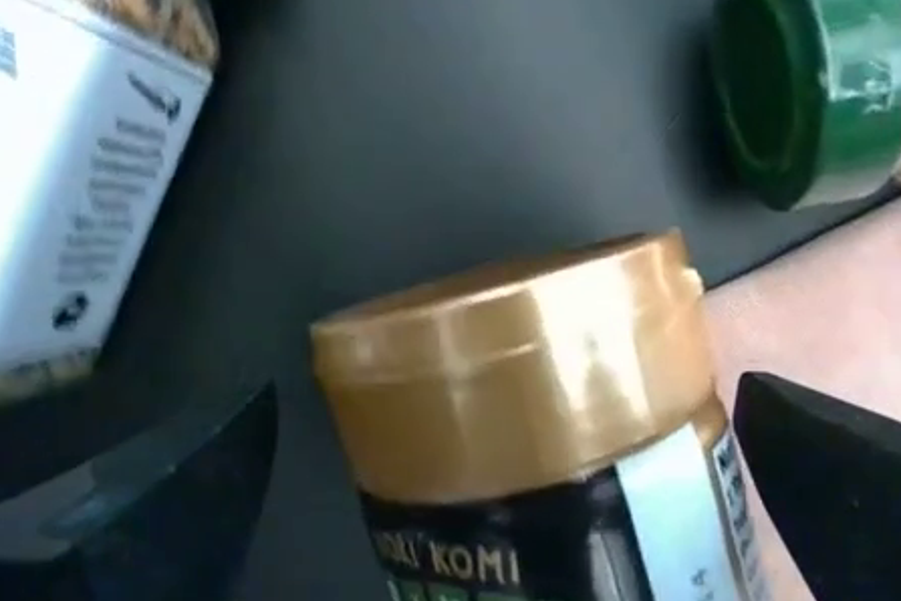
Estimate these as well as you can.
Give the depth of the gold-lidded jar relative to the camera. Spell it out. eight centimetres
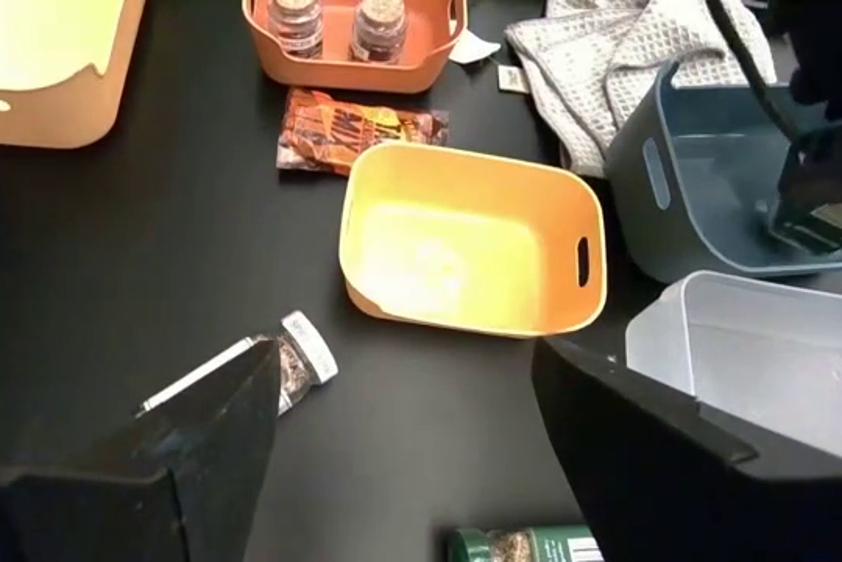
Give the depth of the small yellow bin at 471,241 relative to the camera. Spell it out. thirty-five centimetres
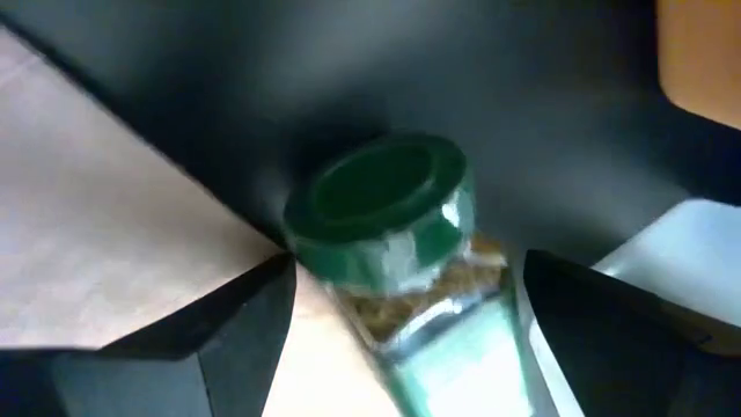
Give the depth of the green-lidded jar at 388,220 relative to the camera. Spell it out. eight centimetres
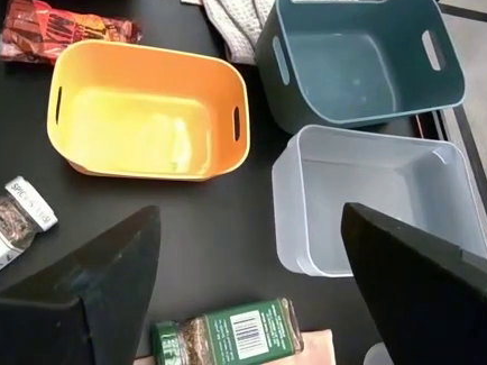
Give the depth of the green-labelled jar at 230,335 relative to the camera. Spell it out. twenty-six centimetres
